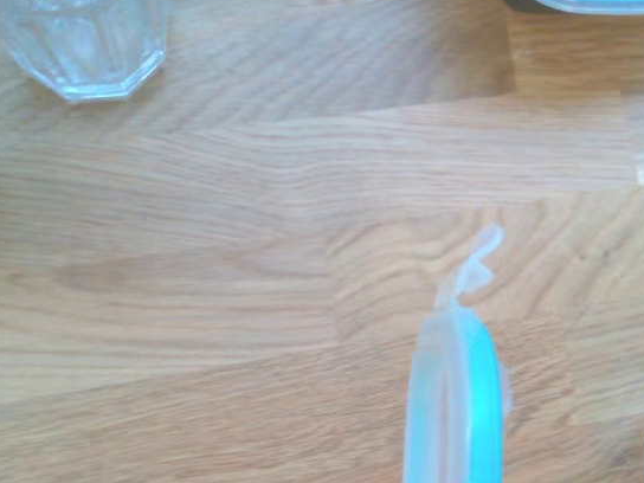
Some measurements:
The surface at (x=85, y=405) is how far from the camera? Measured from the camera, the surface at (x=85, y=405) is 28.6 cm away.
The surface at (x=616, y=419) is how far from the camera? Measured from the camera, the surface at (x=616, y=419) is 31.4 cm away.
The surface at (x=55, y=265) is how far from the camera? Measured from the camera, the surface at (x=55, y=265) is 29.3 cm away.
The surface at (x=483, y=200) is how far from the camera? Measured from the camera, the surface at (x=483, y=200) is 32.3 cm away.
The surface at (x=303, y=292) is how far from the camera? Measured from the camera, the surface at (x=303, y=292) is 30.5 cm away.
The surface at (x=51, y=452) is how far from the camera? Measured from the camera, the surface at (x=51, y=452) is 28.1 cm away.
